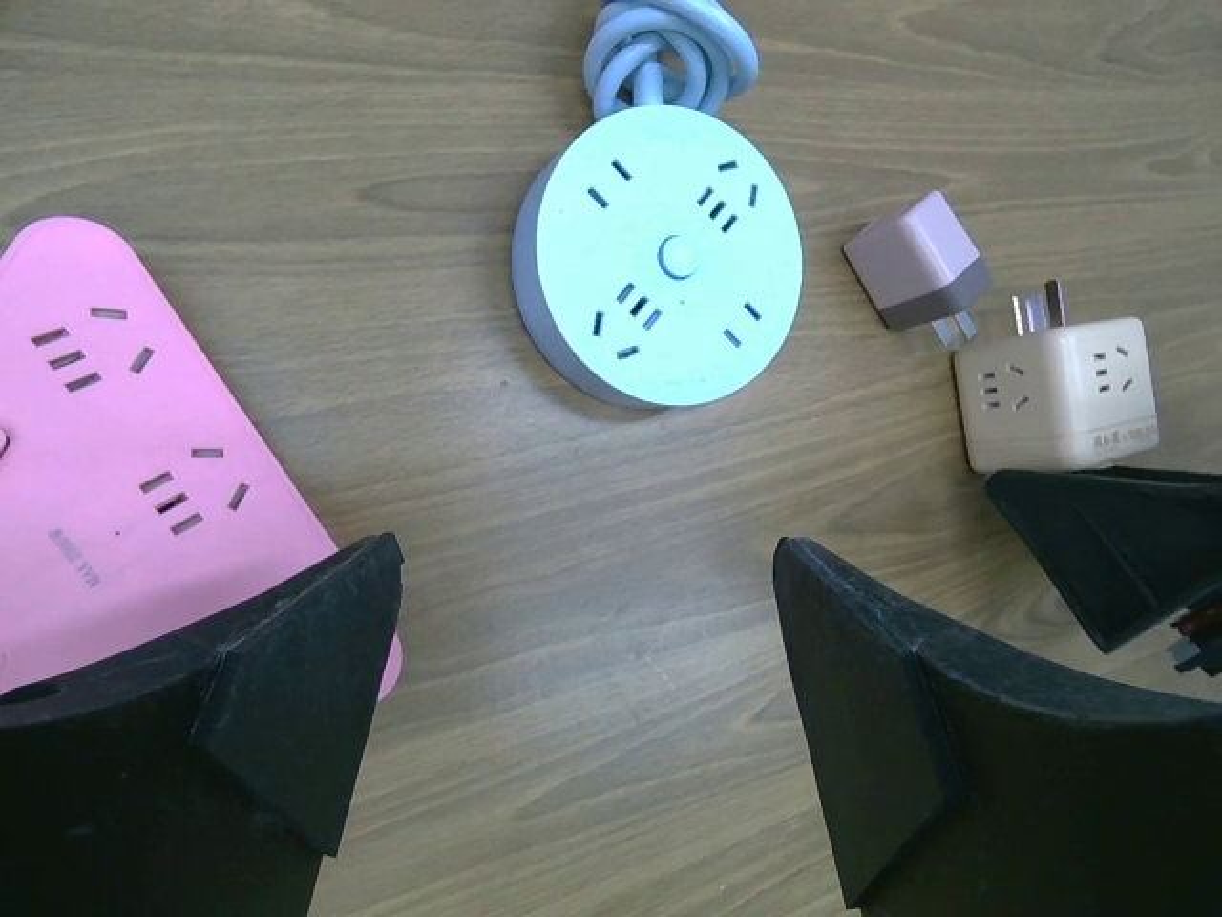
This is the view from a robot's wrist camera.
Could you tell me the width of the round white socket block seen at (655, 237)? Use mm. 103 mm.
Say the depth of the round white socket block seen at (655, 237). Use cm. 24.7 cm.
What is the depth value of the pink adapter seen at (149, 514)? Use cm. 18.2 cm.
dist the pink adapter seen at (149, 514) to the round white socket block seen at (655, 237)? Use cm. 16.8 cm.
